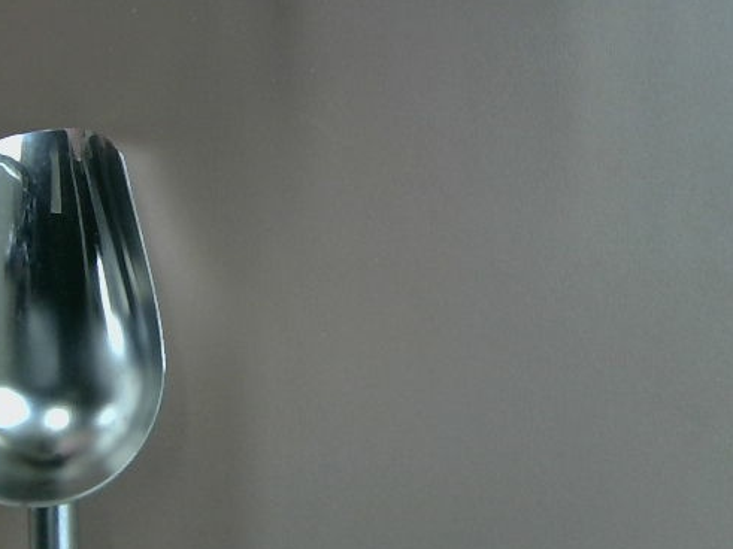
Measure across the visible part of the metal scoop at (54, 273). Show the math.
Physical size ≈ 14.7 cm
Opposite edges: (21, 505), (76, 130)
Apparent size = √((76 - 21)² + (505 - 130)²) = 379 px
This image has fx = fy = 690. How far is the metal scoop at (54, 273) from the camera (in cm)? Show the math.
Depth = focal length · physical size / apparent size = 690 · 14.7 / 379 = 26.8 cm
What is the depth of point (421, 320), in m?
0.293
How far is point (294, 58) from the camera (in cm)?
28.7
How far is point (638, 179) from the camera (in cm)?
28.4
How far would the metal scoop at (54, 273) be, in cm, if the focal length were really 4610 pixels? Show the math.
Depth = focal length · physical size / apparent size = 4610 · 14.7 / 379 = 178.8 cm
